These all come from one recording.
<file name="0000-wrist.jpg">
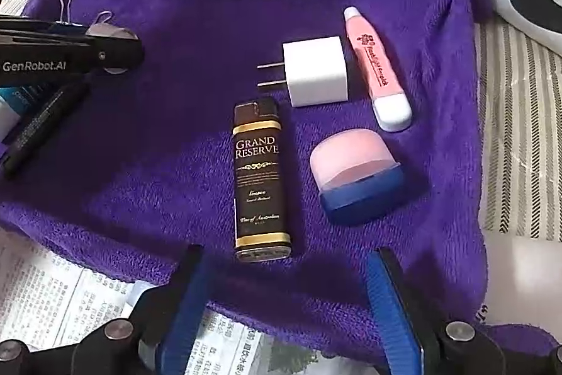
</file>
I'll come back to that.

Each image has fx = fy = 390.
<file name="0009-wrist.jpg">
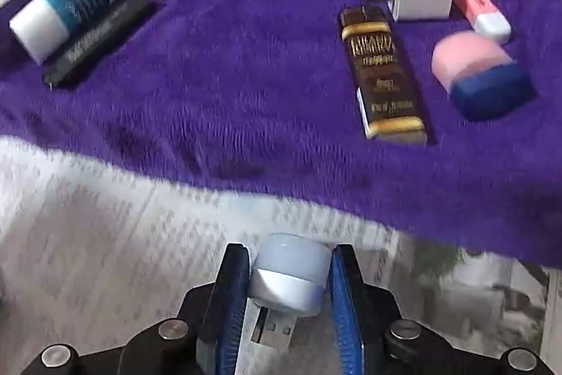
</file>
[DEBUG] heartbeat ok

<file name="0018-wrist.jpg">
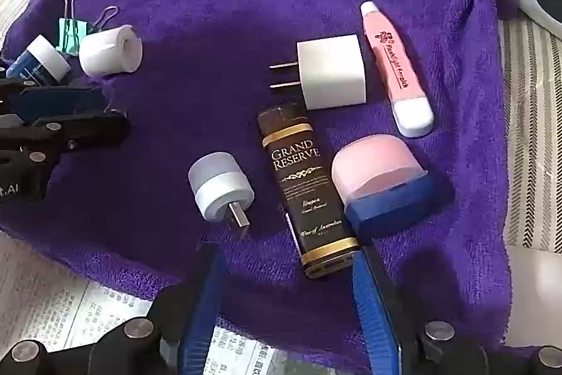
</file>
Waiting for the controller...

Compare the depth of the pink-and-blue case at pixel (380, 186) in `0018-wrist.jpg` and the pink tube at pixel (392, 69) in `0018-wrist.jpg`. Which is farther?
pink tube

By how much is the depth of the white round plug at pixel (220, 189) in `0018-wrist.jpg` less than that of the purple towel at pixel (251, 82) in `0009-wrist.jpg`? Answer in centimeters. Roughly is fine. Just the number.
2

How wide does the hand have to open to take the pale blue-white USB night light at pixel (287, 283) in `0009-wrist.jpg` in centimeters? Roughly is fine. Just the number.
2

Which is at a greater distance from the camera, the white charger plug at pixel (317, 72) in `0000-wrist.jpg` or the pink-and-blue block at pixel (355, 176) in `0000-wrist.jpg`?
white charger plug

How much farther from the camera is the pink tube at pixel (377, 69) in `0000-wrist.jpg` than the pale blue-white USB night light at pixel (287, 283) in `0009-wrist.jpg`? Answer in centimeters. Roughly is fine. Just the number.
8

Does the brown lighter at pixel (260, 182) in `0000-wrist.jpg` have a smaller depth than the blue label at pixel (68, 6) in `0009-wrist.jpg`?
yes

